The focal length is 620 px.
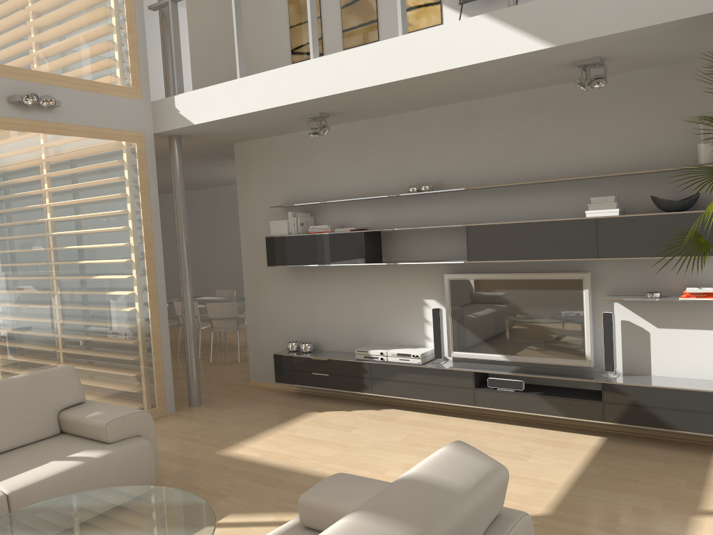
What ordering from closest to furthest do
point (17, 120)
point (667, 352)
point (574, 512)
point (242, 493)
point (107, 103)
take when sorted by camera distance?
point (574, 512) < point (242, 493) < point (667, 352) < point (17, 120) < point (107, 103)

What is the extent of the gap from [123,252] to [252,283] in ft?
5.23

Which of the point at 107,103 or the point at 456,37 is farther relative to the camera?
the point at 107,103

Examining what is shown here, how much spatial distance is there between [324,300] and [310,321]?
30 cm

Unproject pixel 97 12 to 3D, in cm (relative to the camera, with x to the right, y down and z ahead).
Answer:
(-227, -223, 542)

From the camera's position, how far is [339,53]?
461 centimetres

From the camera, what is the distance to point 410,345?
226 inches

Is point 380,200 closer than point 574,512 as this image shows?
No

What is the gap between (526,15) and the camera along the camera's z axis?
3.81m

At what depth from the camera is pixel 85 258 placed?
5291mm

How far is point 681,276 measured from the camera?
4.43 m

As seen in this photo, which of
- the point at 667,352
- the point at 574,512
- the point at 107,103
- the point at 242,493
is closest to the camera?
the point at 574,512

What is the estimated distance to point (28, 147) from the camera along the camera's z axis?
4.90 m

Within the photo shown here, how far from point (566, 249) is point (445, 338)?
1451mm

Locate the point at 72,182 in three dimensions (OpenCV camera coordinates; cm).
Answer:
(-240, -72, 520)

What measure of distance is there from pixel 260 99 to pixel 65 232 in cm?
196

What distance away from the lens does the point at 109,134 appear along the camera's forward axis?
549 centimetres

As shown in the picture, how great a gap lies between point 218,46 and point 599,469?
5.61 meters

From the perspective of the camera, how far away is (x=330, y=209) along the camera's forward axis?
6143mm

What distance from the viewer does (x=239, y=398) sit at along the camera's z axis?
640cm

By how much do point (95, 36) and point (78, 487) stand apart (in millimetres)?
3830

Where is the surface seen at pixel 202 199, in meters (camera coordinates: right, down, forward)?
(-3.17, -1.39, 12.68)

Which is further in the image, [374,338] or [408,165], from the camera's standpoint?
[374,338]
